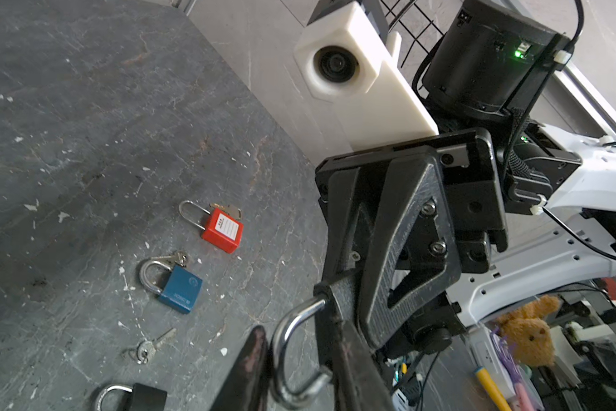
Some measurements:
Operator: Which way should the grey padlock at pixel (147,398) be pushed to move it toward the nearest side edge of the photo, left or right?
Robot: Left.
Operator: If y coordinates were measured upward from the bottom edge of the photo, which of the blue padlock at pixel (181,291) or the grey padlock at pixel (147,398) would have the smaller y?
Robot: The grey padlock.
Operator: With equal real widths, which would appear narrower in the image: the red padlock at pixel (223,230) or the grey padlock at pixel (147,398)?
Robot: The red padlock.
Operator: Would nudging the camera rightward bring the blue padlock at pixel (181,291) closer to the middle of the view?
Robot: No.
